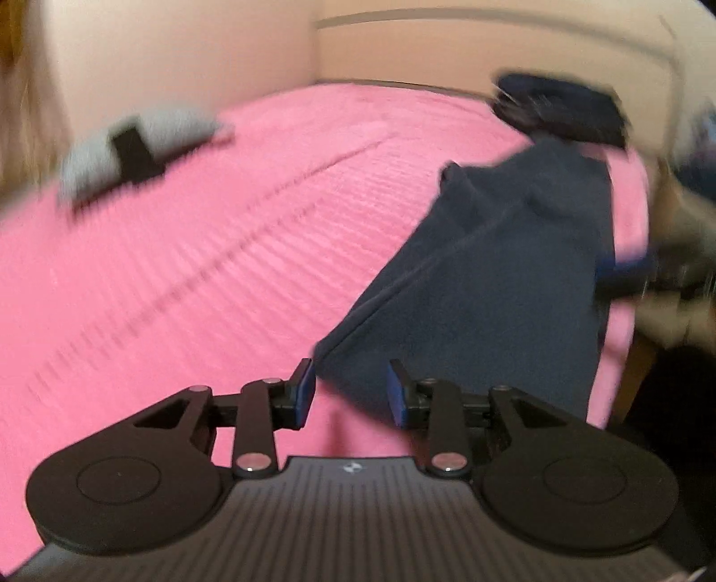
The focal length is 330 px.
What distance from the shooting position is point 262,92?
1.375 m

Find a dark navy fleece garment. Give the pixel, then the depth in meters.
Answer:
(492, 277), 0.252 meters

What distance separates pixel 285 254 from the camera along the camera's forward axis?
33.6 centimetres

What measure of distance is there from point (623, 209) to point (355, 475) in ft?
1.852

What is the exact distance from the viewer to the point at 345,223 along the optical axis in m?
0.372

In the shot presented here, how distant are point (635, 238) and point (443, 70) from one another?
109.4cm

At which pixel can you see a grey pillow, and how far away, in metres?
(176, 131), 0.604 metres

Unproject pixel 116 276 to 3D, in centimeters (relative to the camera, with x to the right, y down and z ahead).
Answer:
(-29.7, -1.6, 33.9)

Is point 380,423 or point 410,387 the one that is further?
point 380,423

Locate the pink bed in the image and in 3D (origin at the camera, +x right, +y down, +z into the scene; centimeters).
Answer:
(223, 268), at (-13.5, -2.1, 32.6)

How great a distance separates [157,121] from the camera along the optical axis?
58.1 centimetres

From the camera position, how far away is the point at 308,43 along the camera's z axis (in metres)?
1.404

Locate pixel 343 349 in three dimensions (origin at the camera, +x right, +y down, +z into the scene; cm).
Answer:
(-0.7, 3.8, 20.9)

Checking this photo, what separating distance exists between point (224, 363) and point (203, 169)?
49.3cm

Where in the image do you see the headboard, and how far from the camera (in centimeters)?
[492, 44], 88.8 centimeters

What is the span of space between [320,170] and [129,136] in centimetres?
44.4

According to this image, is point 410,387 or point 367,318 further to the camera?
point 367,318

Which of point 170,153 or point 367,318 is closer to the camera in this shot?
point 367,318

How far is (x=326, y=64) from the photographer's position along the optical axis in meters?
1.472

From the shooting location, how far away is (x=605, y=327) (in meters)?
0.219

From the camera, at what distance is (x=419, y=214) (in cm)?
37.6
